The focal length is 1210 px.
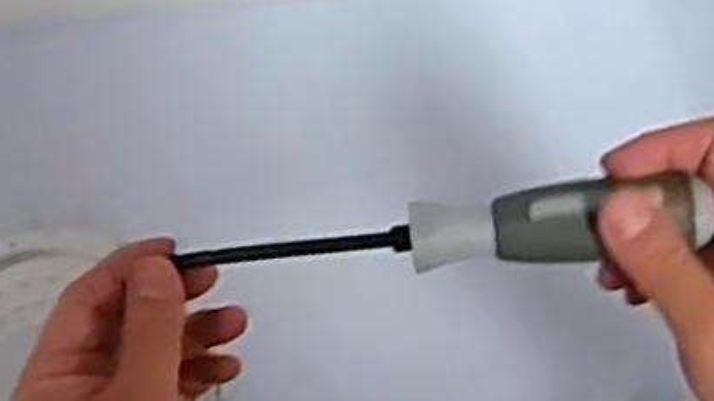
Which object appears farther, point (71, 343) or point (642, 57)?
point (642, 57)

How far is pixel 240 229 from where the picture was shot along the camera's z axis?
757 millimetres

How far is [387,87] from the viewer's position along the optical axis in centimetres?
79.0

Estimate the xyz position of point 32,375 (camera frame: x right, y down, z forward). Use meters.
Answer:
(-0.126, 0.068, 0.466)

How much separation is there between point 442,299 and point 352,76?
7.28 inches

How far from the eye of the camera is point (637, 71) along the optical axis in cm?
78.4

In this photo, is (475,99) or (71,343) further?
(475,99)

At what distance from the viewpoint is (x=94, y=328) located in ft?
1.545

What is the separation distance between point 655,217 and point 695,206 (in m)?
0.025

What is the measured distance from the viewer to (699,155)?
44.9 centimetres

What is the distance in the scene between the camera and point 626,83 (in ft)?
2.549

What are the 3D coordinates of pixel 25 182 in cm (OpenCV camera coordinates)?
(-21.6, -1.2, 78.3)

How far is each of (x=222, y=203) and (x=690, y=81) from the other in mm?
309

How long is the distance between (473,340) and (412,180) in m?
0.121

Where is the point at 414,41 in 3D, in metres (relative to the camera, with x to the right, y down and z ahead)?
(0.038, -0.106, 0.803)

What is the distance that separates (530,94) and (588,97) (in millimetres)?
37

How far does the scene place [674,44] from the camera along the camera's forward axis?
2.611 feet

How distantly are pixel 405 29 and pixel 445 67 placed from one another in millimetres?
40

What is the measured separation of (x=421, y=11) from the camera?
816 millimetres

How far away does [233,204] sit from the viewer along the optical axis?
76.9 cm
